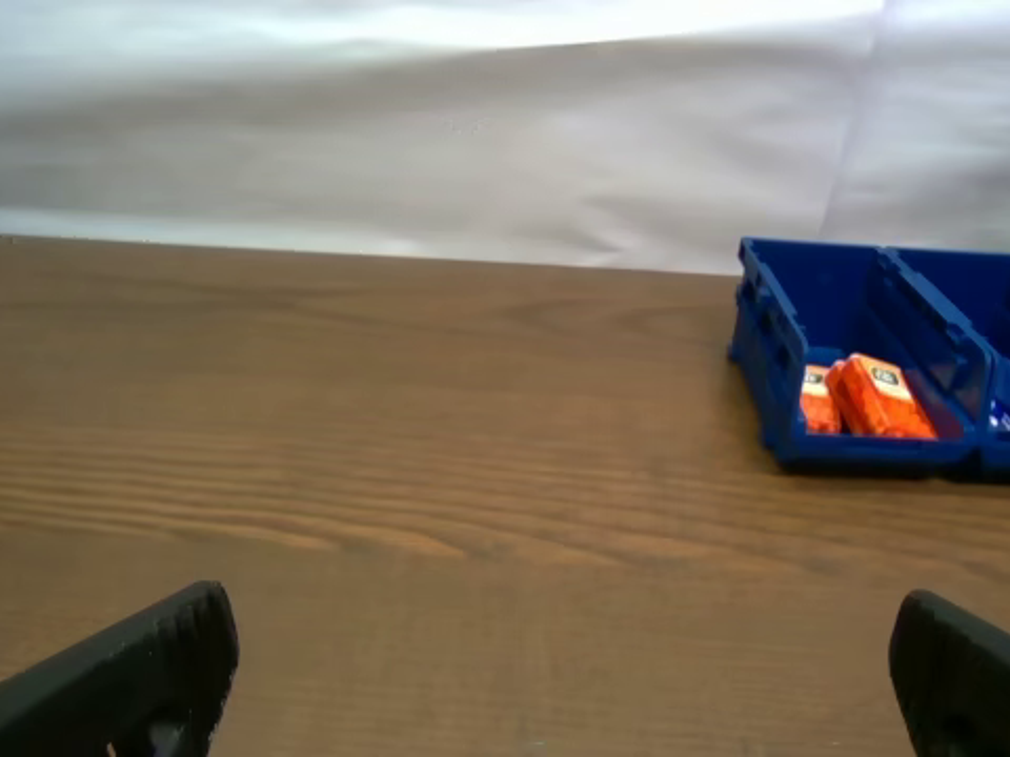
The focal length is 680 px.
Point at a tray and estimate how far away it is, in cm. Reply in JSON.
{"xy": [764, 358], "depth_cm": 40.7}
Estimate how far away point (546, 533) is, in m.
0.335
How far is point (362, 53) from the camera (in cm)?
52.1
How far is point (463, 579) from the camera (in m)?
0.308
